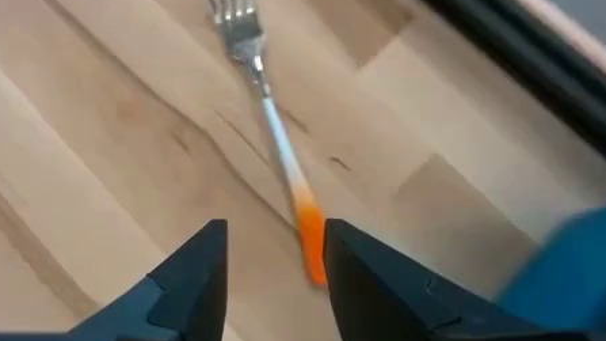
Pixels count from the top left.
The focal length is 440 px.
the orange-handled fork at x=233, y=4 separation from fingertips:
6.7 inches
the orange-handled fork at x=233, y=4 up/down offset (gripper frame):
Up by 2.2 inches
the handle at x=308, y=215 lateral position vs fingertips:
Right by 0.8 inches
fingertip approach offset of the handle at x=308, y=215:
4.0 inches
